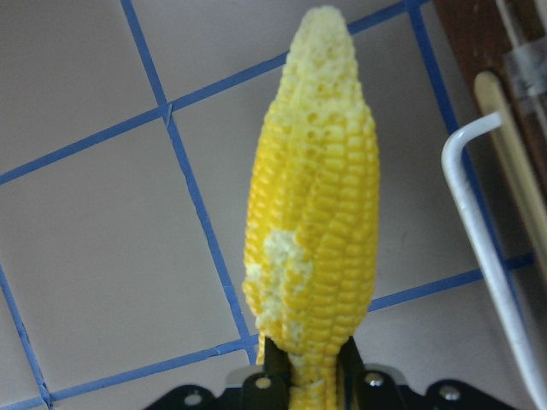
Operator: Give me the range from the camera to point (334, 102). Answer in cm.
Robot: 11.8 cm.
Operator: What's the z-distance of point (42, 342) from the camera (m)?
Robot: 0.433 m.
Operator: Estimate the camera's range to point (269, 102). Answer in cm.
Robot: 37.0 cm.
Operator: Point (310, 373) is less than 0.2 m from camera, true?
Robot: Yes.
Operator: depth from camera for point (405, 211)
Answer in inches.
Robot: 14.1 in.
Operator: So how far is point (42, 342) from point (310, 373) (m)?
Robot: 0.417 m.
